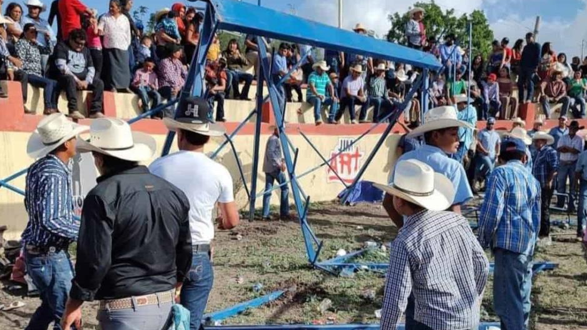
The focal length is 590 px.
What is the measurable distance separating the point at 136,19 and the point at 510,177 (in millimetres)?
10587

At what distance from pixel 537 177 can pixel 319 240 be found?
3879 mm

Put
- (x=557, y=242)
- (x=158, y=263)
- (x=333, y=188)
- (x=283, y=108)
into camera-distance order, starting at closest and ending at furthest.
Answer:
(x=158, y=263), (x=283, y=108), (x=557, y=242), (x=333, y=188)

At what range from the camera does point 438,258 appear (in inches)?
114

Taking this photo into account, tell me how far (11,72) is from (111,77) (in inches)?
72.3

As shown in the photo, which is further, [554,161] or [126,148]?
[554,161]

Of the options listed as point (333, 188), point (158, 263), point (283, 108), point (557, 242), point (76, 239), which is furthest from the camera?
point (333, 188)

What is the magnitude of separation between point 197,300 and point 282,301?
112 inches

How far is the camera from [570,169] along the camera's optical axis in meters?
12.0

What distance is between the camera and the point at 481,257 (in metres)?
3.09

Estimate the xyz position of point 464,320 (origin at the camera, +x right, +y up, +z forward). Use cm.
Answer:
(86, -79, 298)

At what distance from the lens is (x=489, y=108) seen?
1805cm

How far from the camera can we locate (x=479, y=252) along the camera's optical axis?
3077 mm

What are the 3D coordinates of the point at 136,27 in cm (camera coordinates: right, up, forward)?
(-306, 268, 1145)

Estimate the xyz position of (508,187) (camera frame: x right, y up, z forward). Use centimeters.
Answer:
(160, -17, 439)

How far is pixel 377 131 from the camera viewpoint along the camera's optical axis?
15.6 meters

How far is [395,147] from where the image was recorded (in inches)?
619

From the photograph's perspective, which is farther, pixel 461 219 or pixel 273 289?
pixel 273 289

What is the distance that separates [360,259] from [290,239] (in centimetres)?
172

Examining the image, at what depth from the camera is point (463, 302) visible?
297 cm

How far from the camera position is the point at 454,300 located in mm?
2948

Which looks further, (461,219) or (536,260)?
(536,260)

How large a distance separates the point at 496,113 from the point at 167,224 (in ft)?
55.9
